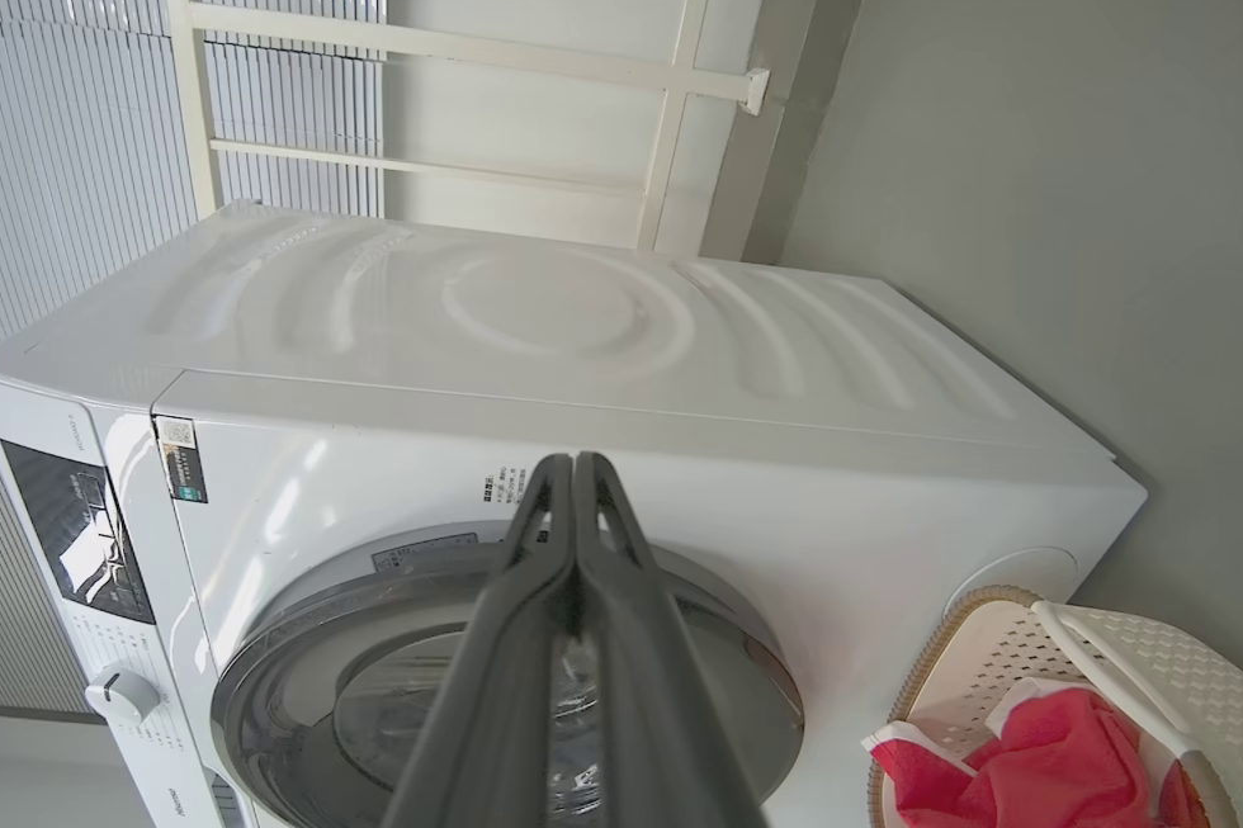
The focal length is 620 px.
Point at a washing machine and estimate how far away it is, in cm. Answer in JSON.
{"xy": [277, 417], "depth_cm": 41.0}
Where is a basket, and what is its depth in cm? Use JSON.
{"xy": [1211, 718], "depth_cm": 30.8}
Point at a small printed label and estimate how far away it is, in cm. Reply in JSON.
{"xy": [496, 490], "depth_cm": 43.7}
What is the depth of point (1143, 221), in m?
0.505
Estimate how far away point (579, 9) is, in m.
1.194
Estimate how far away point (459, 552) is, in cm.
42.4
